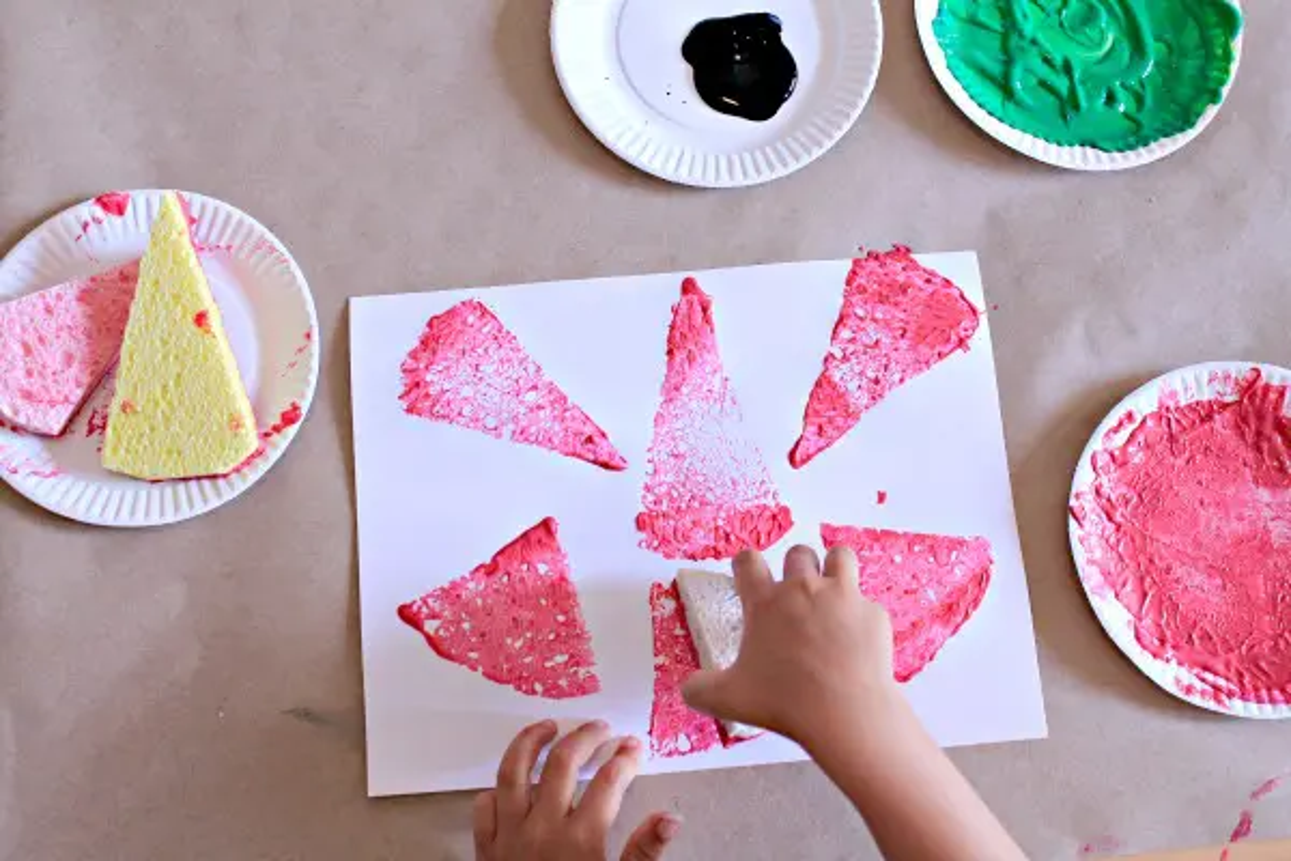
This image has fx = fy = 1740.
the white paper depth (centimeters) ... 76
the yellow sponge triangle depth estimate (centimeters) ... 75
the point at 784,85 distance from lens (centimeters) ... 80
